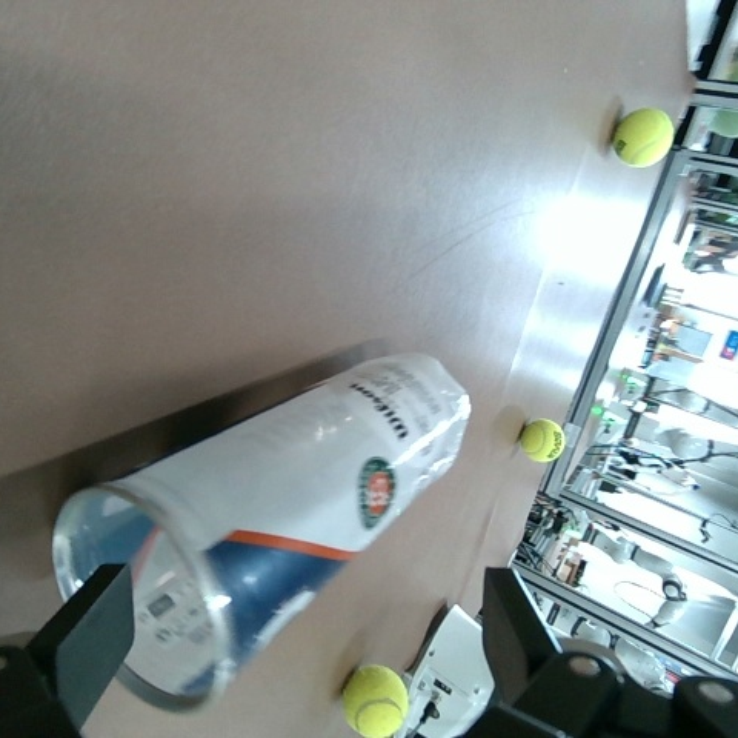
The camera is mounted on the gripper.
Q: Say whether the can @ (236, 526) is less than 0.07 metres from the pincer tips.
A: Yes.
